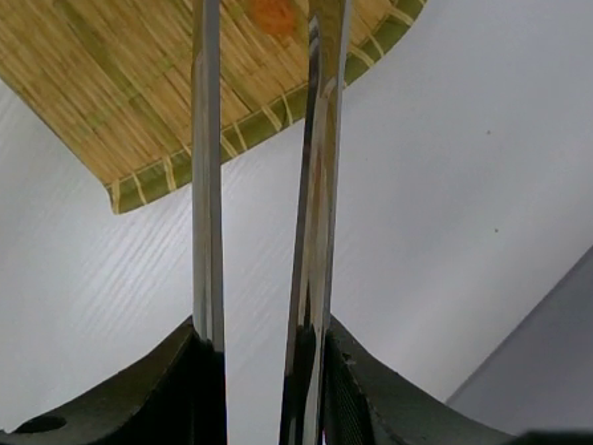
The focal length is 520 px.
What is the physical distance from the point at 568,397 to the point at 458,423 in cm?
35.3

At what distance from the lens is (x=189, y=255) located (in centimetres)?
30.7

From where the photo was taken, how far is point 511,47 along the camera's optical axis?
31.5 centimetres

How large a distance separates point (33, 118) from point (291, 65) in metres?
0.13

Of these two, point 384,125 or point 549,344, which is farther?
point 549,344

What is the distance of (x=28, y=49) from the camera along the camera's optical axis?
9.09 inches

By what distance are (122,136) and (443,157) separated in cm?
19.2

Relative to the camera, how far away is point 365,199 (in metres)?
0.33

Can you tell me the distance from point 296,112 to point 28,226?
0.16m

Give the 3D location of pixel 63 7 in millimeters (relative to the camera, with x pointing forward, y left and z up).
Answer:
(233, 105, 97)

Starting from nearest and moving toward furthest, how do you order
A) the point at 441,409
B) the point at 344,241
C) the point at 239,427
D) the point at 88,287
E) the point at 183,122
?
the point at 441,409
the point at 183,122
the point at 88,287
the point at 344,241
the point at 239,427

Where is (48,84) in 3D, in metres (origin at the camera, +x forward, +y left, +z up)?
(0.238, 0.115, 0.064)

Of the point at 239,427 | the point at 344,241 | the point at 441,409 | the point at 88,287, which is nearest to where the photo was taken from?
the point at 441,409

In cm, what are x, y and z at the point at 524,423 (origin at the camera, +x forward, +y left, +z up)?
(38.3, -16.9, -14.8)

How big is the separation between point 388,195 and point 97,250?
0.18 m

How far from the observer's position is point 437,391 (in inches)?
15.52

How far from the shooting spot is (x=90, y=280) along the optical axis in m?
0.30

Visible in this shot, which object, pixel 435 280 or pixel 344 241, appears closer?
pixel 344 241

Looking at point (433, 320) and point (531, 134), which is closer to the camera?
point (531, 134)

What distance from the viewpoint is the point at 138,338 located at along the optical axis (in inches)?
12.48

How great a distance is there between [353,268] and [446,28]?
0.15 m

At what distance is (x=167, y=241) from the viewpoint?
0.30 metres

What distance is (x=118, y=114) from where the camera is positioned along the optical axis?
250 millimetres
